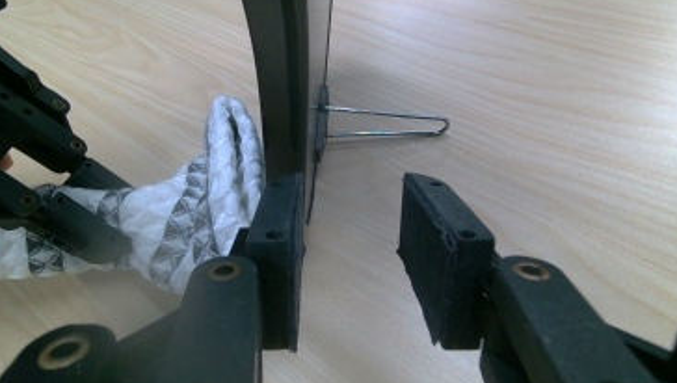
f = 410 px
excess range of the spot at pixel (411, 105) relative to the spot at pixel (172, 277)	7.9 centimeters.
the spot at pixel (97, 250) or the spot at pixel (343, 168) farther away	The spot at pixel (343, 168).
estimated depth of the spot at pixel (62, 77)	31.3 centimeters.
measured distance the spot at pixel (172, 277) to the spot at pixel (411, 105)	16.9 centimeters.
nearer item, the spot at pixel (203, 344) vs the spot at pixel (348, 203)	The spot at pixel (203, 344).
